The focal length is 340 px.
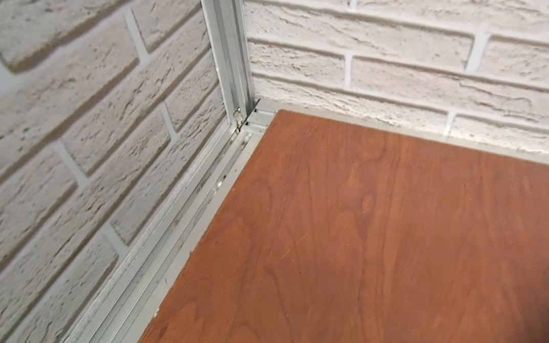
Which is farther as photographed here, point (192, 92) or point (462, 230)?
point (192, 92)

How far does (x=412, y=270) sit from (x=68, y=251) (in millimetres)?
296

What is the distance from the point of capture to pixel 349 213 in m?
0.353

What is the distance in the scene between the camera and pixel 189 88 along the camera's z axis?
0.422 meters

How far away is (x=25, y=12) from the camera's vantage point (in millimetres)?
254

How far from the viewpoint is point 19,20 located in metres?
0.251

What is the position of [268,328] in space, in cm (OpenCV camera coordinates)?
(-0.3, 12.2, 28.1)

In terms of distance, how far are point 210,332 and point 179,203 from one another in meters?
0.167

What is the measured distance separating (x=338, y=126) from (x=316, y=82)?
68mm

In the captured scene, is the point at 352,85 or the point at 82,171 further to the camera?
the point at 352,85

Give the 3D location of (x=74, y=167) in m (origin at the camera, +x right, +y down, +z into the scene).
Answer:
(-0.152, -0.001, 0.306)

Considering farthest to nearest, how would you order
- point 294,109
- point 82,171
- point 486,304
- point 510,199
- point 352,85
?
point 294,109, point 352,85, point 510,199, point 82,171, point 486,304

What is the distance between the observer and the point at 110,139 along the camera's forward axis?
1.099 feet

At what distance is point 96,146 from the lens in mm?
321

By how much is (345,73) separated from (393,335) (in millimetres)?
303

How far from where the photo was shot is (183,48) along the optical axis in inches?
15.82

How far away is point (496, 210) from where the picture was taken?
0.330 metres

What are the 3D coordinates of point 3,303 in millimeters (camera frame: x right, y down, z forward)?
(-184, 88, 272)

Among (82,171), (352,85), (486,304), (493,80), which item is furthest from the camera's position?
(352,85)

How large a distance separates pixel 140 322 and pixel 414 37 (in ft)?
1.281

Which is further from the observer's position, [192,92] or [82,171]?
[192,92]

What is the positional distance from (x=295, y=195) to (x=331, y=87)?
165 millimetres

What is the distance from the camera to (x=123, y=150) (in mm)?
350
